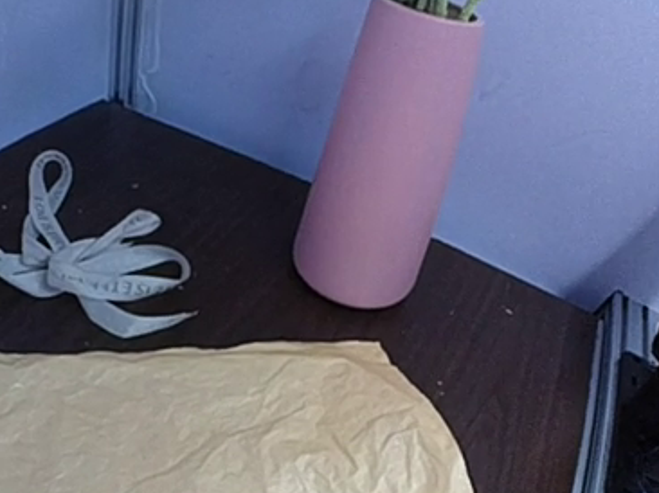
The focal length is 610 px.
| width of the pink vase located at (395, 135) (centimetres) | 10.4 |
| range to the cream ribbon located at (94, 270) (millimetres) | 522 |
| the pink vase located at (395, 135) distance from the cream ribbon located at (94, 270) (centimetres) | 27.8 |
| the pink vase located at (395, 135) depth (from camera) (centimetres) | 44.3 |
